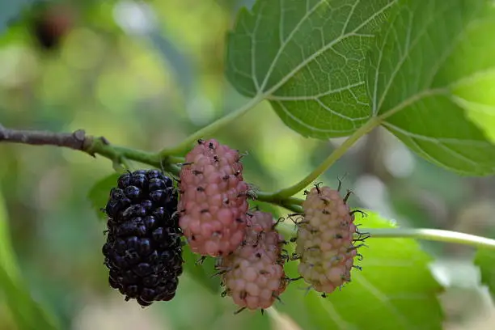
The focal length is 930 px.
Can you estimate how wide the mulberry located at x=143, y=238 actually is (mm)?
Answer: 13 millimeters
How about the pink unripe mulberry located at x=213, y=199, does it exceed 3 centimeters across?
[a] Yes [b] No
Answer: b
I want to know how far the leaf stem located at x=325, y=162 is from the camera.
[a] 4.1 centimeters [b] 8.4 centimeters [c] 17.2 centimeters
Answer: c
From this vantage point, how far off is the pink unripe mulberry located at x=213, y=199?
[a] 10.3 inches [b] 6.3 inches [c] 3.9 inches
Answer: b
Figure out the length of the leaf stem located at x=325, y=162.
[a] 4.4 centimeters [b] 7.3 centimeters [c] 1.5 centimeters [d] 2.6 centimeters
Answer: d
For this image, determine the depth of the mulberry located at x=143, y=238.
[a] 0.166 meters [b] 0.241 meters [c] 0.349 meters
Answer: a
